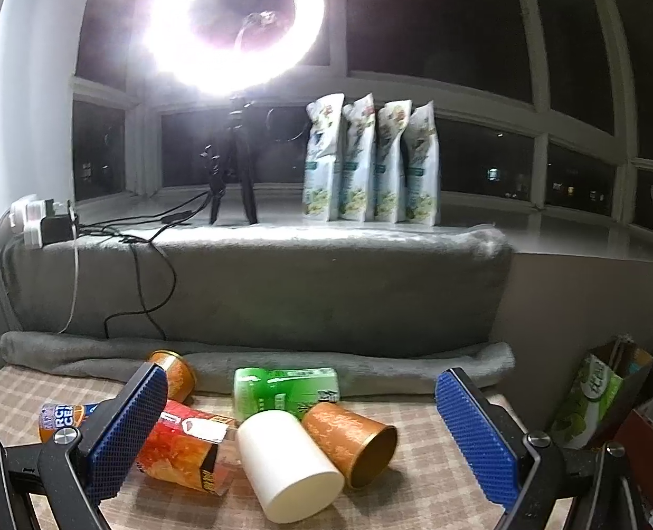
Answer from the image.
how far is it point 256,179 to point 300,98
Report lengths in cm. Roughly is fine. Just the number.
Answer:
34
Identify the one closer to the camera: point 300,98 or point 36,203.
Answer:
point 36,203
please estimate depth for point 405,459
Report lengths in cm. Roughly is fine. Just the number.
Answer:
31
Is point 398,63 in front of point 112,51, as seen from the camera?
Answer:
No
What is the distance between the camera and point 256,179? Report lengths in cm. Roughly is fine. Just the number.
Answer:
115
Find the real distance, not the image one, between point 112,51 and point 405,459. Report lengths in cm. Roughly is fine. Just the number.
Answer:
134
